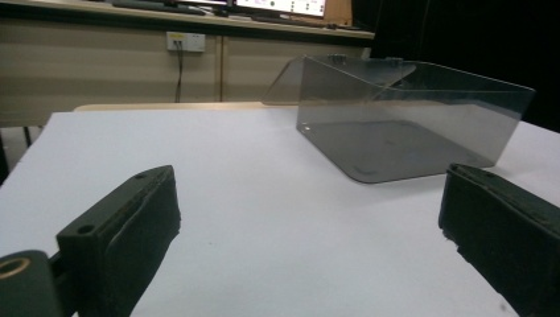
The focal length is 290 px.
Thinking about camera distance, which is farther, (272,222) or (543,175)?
(543,175)

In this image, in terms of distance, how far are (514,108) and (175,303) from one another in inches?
15.06

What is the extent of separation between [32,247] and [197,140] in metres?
0.182

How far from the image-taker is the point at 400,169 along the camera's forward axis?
0.966 feet

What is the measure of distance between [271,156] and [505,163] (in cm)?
31.6

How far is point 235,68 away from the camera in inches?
59.82

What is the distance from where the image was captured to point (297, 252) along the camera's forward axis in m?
0.195

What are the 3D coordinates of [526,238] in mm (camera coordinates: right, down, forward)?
(57, 18, 65)

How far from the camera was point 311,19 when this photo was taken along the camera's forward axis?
1830 mm

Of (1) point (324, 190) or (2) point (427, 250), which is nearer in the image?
(2) point (427, 250)

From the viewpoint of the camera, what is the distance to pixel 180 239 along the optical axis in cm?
19.3

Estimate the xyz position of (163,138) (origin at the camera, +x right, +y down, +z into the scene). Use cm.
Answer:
(-13.2, -2.3, 32.4)

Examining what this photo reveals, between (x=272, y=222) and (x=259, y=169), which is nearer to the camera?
(x=272, y=222)

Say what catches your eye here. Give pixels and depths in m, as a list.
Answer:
- box (408, 124): 0.266 m

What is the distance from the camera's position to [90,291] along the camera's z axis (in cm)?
5.9

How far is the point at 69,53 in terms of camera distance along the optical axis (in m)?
1.181

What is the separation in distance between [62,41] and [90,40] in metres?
0.098

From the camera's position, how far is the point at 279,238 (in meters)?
0.205
